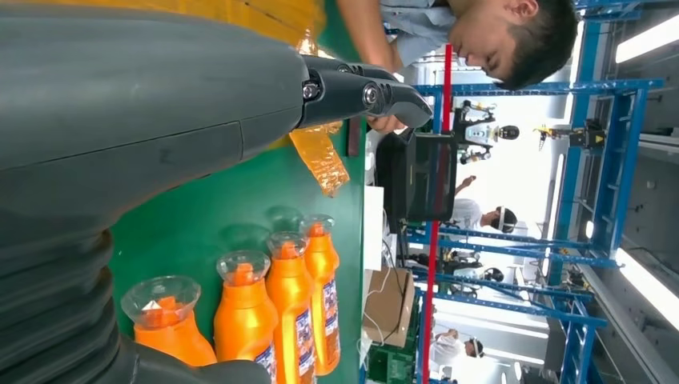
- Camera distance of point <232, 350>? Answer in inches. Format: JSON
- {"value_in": 15.6}
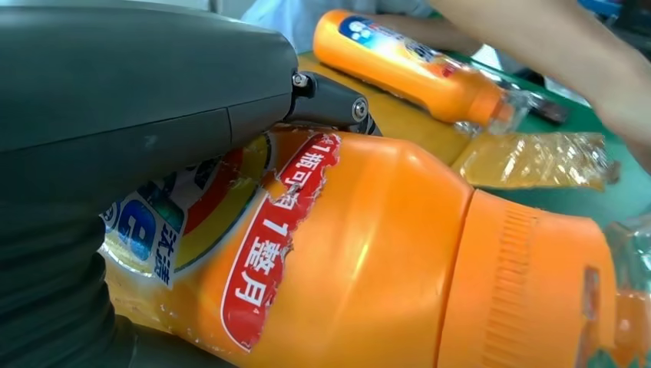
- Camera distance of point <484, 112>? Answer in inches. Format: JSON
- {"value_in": 13.2}
